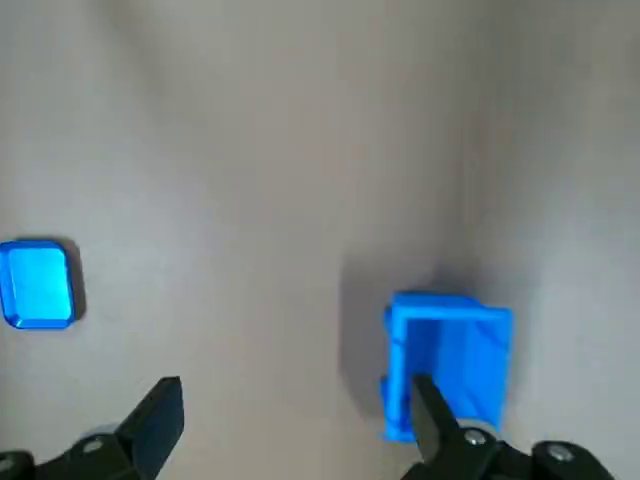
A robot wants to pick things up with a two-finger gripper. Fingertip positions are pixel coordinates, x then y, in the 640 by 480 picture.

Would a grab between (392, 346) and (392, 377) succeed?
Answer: No

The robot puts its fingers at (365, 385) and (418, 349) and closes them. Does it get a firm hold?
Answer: Yes

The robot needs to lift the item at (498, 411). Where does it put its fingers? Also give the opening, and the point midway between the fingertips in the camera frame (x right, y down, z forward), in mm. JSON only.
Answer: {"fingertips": [[375, 365], [409, 367]], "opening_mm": 36, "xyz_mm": [76, 133, 413]}

